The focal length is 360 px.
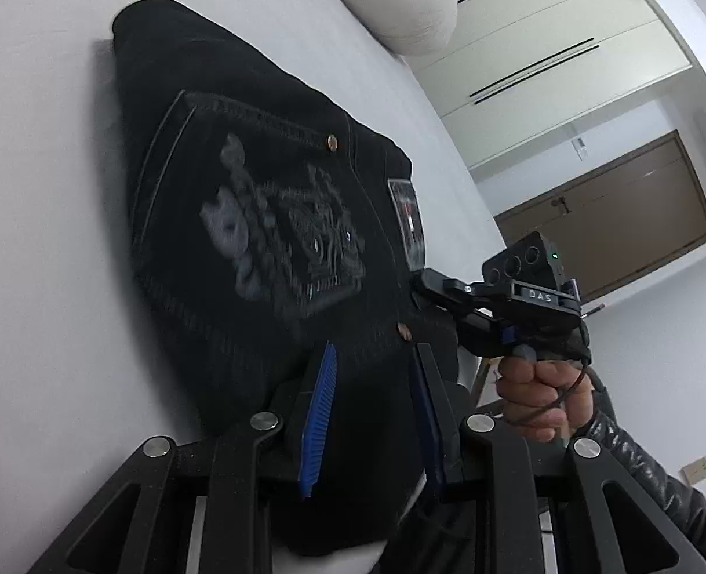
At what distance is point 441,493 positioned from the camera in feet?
0.232

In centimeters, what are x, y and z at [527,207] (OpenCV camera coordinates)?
(143.6, -64.4, 266.4)

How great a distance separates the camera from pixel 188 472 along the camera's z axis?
0.075m

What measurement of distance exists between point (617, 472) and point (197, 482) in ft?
0.326

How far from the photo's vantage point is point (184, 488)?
74 mm

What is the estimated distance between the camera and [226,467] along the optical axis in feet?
0.238

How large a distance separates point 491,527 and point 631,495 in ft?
0.108

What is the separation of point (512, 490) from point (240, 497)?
0.055 metres

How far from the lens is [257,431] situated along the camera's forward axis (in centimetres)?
8.4

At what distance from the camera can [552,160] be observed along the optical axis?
7.981 ft

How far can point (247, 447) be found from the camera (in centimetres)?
7.9

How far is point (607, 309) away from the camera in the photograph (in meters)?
2.662

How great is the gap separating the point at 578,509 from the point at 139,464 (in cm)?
10.1

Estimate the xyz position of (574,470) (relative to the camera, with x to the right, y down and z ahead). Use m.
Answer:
(0.048, 0.042, 0.061)

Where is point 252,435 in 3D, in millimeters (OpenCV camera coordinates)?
(-26, 38, 83)

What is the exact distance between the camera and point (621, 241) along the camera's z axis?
8.199 feet
